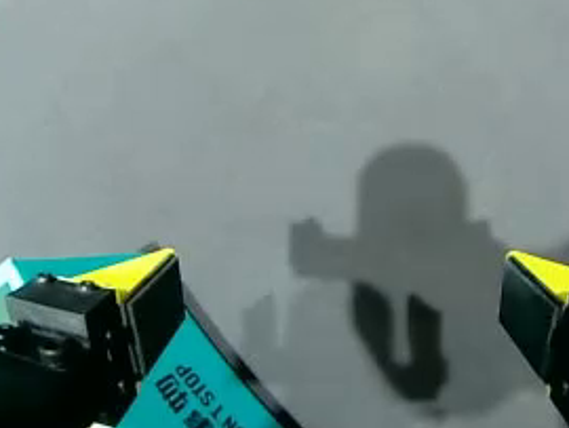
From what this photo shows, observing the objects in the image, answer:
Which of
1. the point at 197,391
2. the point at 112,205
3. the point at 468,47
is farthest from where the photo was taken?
the point at 112,205

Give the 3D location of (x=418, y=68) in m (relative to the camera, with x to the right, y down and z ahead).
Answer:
(0.091, -0.098, 0.282)

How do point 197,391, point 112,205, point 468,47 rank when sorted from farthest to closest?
point 112,205 > point 468,47 > point 197,391

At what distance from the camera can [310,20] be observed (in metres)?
0.298

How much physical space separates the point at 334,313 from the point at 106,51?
0.874 ft

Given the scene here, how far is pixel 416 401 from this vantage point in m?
0.282

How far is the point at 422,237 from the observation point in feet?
0.925

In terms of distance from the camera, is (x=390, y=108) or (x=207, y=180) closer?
(x=390, y=108)

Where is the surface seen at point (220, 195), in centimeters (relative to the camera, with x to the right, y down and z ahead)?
(-4.5, -1.2, 31.0)

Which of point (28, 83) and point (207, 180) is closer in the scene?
point (207, 180)

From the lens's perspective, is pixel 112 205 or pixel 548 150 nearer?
pixel 548 150

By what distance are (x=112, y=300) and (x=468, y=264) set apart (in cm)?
24.6

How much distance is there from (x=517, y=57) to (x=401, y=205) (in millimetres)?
134

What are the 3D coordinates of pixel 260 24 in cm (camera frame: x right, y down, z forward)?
(-2.1, -13.7, 30.5)

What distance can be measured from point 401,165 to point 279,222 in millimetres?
90

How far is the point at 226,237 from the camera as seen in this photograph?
0.308 m

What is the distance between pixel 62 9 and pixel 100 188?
17.2 cm

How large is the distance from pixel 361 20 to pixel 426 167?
0.377ft

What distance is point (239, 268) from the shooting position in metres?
0.306

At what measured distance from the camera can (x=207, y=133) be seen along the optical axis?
312 millimetres

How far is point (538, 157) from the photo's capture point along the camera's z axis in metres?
0.266

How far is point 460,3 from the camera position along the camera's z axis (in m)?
0.276

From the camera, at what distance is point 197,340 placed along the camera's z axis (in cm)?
29.5
